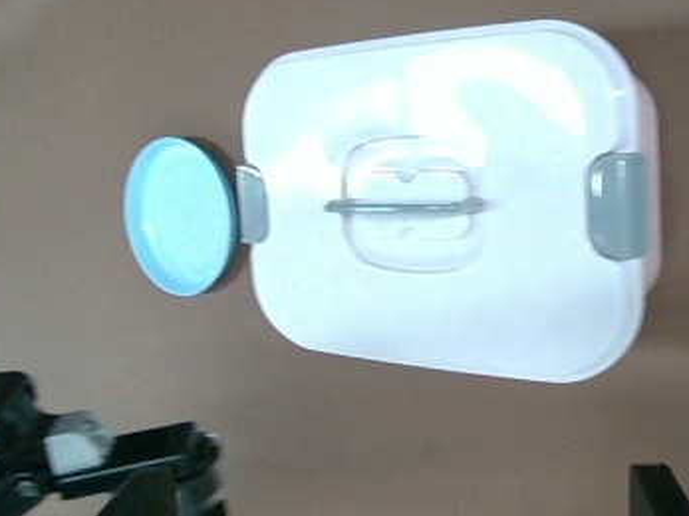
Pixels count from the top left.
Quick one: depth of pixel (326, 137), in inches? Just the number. 23.1
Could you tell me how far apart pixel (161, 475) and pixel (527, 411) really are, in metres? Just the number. 0.578
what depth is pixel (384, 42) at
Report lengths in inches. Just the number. 21.4
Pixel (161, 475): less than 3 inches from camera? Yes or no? no
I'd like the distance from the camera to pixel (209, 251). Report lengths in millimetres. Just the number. 899
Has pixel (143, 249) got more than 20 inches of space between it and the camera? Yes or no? yes
